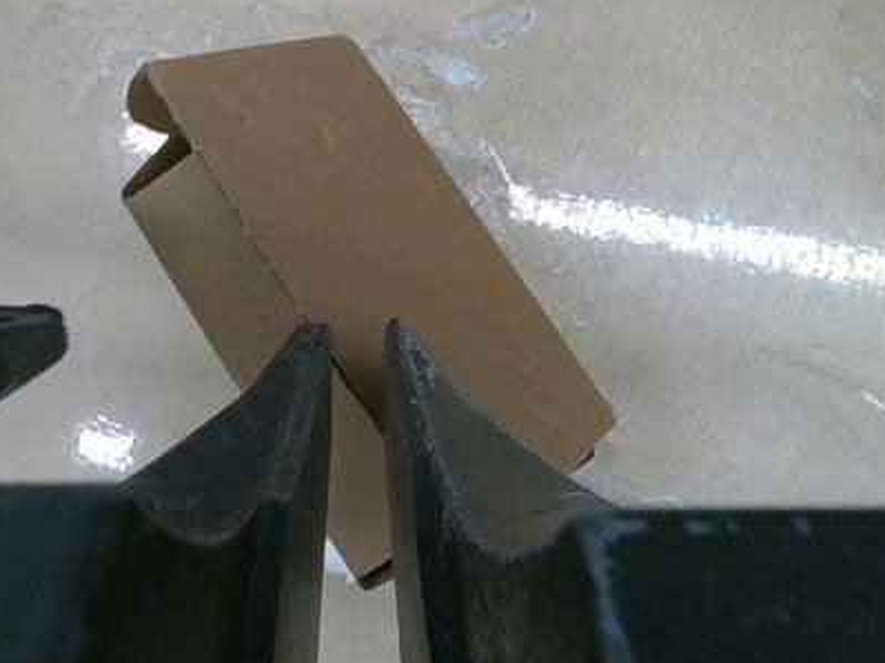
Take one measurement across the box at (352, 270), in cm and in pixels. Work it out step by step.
Actual span ≈ 6.8 cm
Edges: (218, 354), (467, 200)
Span in the image = √((467 - 218)² + (354 - 200)²) = 293 px
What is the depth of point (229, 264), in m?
0.20
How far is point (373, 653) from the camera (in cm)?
29.1
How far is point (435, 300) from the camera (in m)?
0.17
